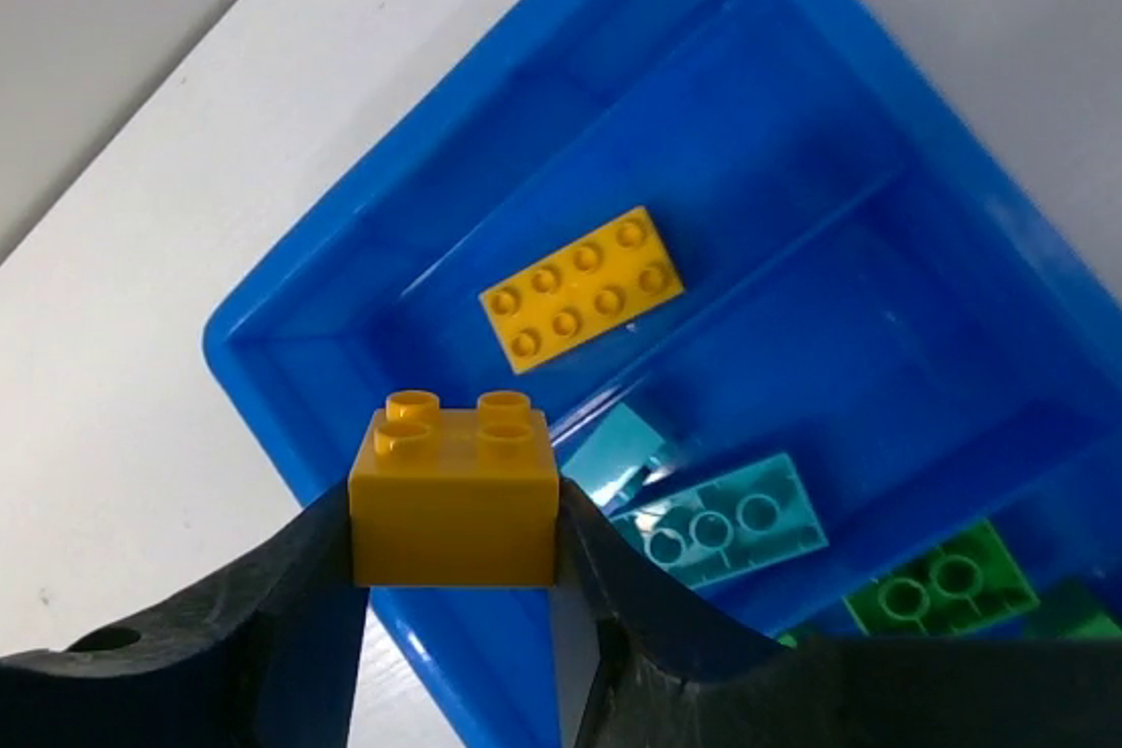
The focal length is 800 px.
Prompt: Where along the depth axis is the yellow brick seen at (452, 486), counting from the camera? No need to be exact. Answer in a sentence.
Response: The camera sees the yellow brick seen at (452, 486) at a depth of 13 cm.

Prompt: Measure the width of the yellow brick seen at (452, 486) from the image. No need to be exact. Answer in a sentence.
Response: The real width of the yellow brick seen at (452, 486) is roughly 3 cm.

